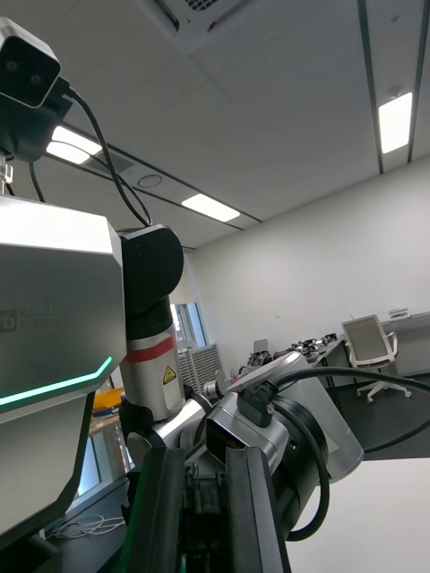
In this photo, of the point at (288, 71) and the point at (401, 109), the one closer to the camera is the point at (288, 71).
In this photo, of the point at (187, 219) and the point at (371, 355), the one closer to the camera is the point at (371, 355).
In this photo, of the point at (233, 209) and the point at (250, 237), the one closer to the camera is the point at (233, 209).
The segment joining the point at (288, 71) and the point at (187, 219) has a length of 2.44 m.
Measured from the camera, the point at (285, 207) is 5.08 m away.
As the crow flies, the point at (250, 237) to the point at (285, 207) is 0.75 m.
